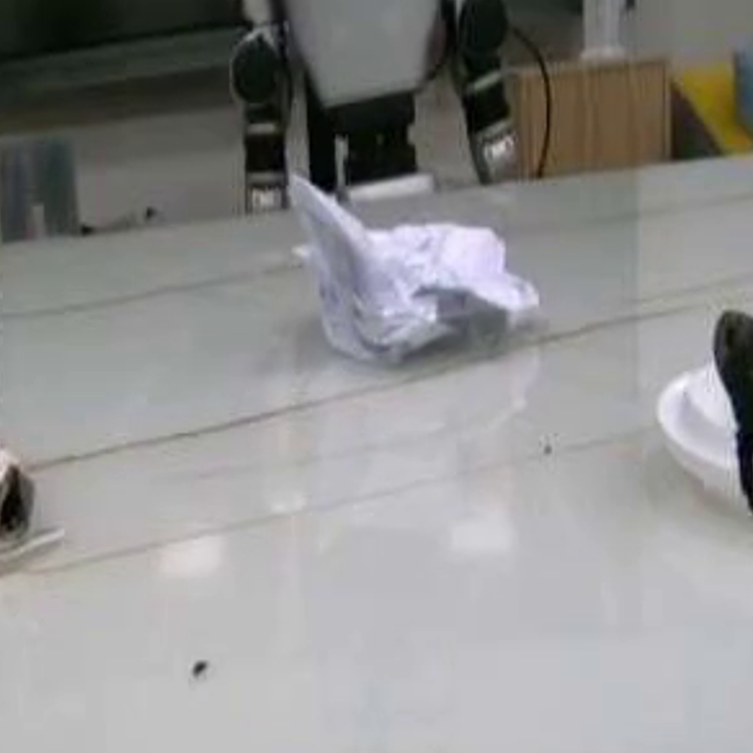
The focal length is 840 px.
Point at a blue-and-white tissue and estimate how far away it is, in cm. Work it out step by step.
Pixel: (406, 290)
Edge pixels: (304, 261), (526, 322)
Size in pixels = sqrt((526 - 304)**2 + (322 - 261)**2) = 230 px
True size ~ 13.2 cm
Distance = focal length * true size / size in pixels = 840 * 13.2 / 230 = 48.2 cm
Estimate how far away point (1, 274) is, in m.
0.826
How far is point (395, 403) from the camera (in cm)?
42.2
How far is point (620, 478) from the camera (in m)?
0.329
